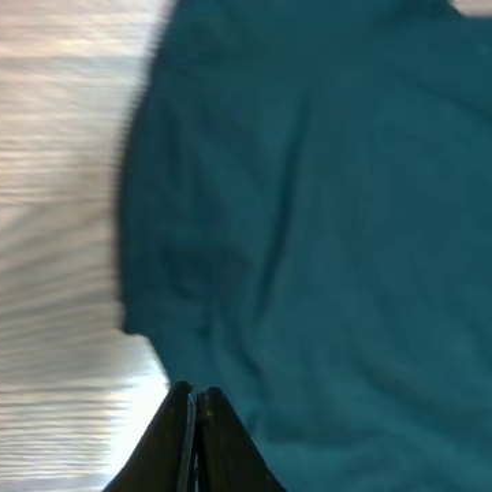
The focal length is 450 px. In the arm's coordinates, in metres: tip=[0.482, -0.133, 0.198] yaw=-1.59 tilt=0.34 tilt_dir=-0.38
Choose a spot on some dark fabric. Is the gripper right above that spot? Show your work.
Dark fabric: pixel (379, 202)
Going straight down, the gripper lands at: (162, 254)
Error right in the image ≈ 0.148 m
Error up in the image ≈ 0.035 m
Image right, in the arm's axes = (cos(yaw), sin(yaw)) = (cos(-1.59), sin(-1.59)) = (-0.019, -1.000)
Image up, in the arm's axes = (-sin(yaw), cos(yaw)) = (1.000, -0.019)
Move = error right * image right + error up * image up = 0.148 * (-0.019, -1.000) + 0.035 * (1.000, -0.019) = (0.032, -0.149) m
Goal = tip + move = (0.482, -0.133) + (0.032, -0.149) = (0.514, -0.282) m
Distance to move = sqrt(0.032^2 + (-0.149)^2) = 0.152 m
Lined up (within 0.02 m)? 0.152 >= 0.02, so no
